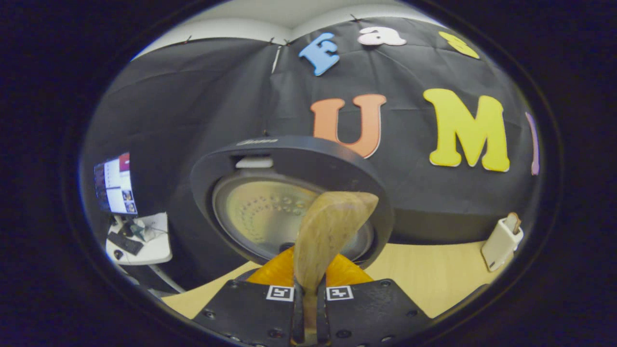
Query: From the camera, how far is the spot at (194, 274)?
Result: 753 millimetres
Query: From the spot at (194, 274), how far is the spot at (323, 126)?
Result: 1367 millimetres
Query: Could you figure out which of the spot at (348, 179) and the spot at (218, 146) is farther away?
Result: The spot at (218, 146)
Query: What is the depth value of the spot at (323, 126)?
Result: 620 millimetres
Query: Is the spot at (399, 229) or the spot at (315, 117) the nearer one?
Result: The spot at (399, 229)
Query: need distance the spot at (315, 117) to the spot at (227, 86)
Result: 523 millimetres
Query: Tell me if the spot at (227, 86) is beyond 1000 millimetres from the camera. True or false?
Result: False
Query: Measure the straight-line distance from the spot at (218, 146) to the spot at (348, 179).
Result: 790 millimetres
